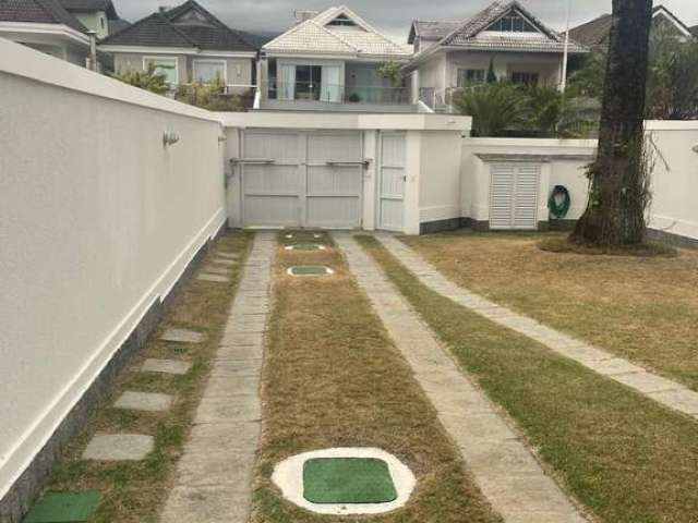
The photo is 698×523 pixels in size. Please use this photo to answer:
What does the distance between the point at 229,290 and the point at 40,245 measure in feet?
19.1

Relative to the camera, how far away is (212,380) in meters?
5.95

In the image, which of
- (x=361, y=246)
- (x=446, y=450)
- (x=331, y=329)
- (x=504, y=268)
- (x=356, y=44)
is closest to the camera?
(x=446, y=450)

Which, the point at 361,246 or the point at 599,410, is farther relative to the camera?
the point at 361,246

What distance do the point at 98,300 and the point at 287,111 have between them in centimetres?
1229

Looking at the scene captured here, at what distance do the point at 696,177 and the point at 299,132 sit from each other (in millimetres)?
8326

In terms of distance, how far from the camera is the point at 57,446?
14.0 feet

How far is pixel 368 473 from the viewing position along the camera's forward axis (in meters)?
4.21

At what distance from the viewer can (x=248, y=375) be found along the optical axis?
6086 millimetres

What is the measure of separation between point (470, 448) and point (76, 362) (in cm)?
256

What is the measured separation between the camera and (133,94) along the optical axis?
6742 millimetres

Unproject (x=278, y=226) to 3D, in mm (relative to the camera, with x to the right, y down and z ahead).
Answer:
(-1641, -827, 17406)

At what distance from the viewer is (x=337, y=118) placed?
660 inches

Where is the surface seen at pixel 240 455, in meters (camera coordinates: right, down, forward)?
(-0.65, 1.17, 4.48)

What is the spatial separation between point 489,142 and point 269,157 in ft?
16.9

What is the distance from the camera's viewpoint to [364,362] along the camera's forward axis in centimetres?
633

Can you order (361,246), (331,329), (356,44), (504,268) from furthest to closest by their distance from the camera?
(356,44) → (361,246) → (504,268) → (331,329)

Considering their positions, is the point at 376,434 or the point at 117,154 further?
the point at 117,154

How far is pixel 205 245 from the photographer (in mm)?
12680

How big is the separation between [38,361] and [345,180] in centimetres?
1355

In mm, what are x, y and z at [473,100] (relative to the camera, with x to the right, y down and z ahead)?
(3464, -4463, 20703)

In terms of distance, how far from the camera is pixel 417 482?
161 inches

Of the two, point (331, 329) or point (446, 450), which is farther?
point (331, 329)
